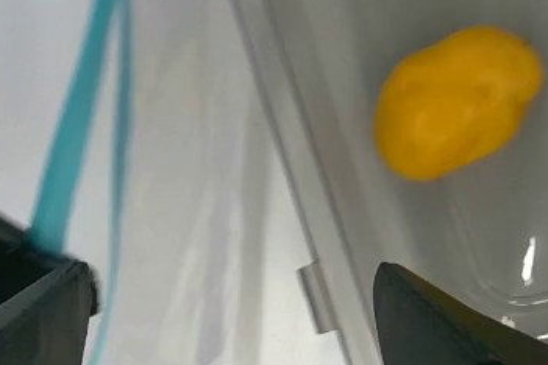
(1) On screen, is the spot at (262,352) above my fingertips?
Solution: No
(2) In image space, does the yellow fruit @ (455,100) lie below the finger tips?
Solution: No
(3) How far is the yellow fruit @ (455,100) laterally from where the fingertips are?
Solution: Right 112 millimeters
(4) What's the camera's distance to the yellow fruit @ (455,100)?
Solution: 306 millimeters
